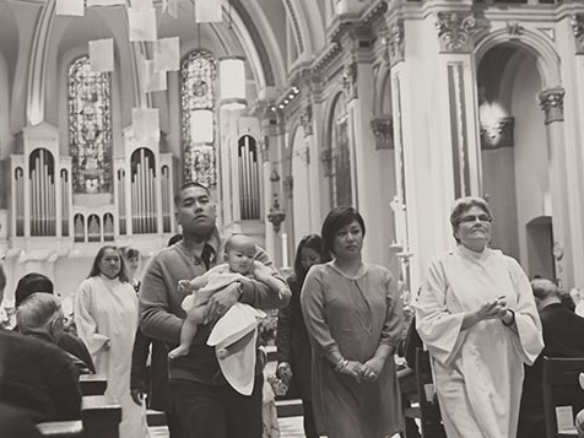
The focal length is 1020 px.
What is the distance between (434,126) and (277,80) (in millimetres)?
9518

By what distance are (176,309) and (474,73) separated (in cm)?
1108

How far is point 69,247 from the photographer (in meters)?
26.1

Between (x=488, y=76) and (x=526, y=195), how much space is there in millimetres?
2206

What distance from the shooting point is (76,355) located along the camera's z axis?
6.30 m

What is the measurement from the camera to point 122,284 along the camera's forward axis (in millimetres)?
7741

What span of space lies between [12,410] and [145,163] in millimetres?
25616

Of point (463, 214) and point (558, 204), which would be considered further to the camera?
point (558, 204)

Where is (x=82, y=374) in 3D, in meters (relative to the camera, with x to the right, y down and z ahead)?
(-1.15, 0.85, 5.60)

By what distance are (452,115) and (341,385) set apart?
10.3m

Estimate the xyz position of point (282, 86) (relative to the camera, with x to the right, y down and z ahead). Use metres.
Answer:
(-0.21, -3.06, 23.65)

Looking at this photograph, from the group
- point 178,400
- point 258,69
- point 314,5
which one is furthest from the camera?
point 258,69

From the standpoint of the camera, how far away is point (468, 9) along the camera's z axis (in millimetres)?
14749

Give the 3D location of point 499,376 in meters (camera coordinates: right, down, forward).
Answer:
(0.98, 0.74, 4.85)

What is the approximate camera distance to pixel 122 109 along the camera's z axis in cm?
2735

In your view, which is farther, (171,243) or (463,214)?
(171,243)

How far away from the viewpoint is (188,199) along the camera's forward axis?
14.7 ft

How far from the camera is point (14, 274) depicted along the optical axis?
2566cm

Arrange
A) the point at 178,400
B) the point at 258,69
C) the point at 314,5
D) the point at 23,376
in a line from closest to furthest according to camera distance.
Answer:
the point at 23,376, the point at 178,400, the point at 314,5, the point at 258,69

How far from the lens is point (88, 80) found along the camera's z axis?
2755cm

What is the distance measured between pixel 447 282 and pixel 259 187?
20.1m

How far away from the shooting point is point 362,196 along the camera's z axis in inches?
690

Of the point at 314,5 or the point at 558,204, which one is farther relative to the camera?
the point at 314,5
